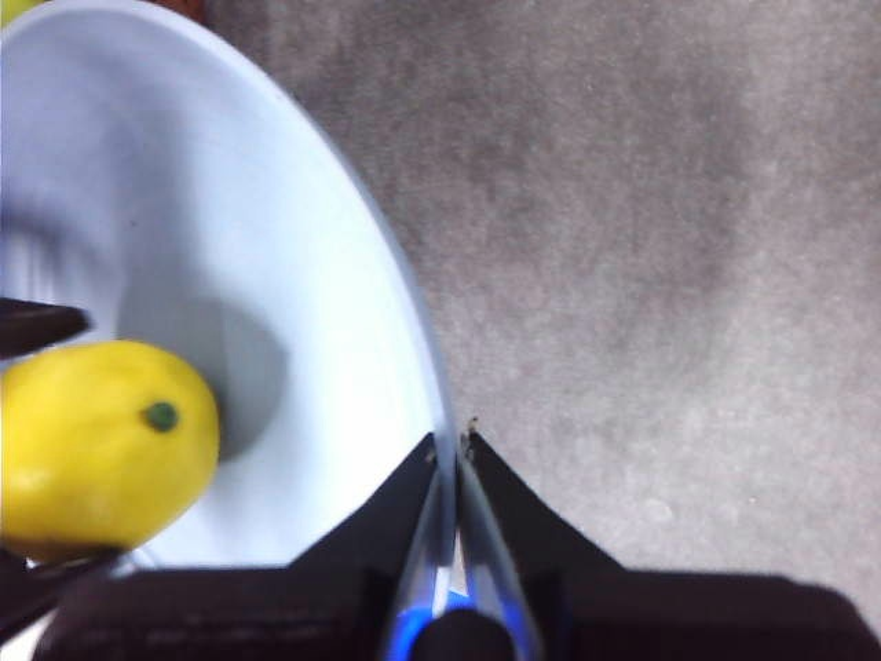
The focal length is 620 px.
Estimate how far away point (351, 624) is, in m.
0.054
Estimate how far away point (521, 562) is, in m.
0.081
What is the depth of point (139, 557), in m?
0.217
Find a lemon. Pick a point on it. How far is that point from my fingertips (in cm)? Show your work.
Where the fingertips would meet: at (456, 477), depth ≈ 12.3 cm
Lemon: at (97, 441), depth ≈ 16.4 cm
Forward = object depth − fingertip depth = 16.4 − 12.3 = 4.1 cm
Right of the fingertips ≈ -9.4 cm
Down from the fingertips ≈ 0.0 cm
Distance = √(forward² + right² + down²) = √(4.1² + (-9.4)² + 0.0²) = 10.3 cm
